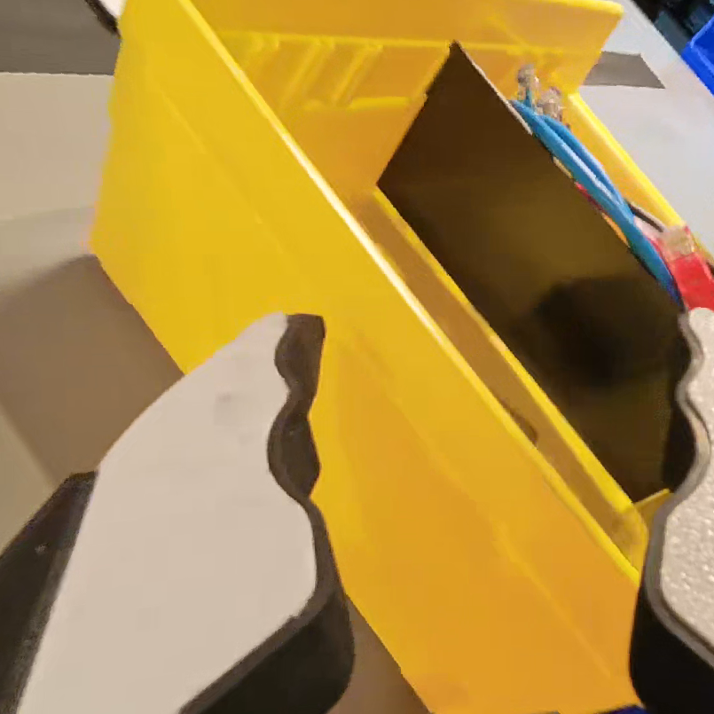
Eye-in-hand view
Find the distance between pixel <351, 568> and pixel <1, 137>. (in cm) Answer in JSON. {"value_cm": 17.9}
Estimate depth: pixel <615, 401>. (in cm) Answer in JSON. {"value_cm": 27.8}
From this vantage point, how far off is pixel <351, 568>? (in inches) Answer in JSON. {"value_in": 8.1}
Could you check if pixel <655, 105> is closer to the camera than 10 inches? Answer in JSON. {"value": false}
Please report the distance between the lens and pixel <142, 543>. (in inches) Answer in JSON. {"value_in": 3.3}
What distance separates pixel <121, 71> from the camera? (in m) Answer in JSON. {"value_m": 0.195}
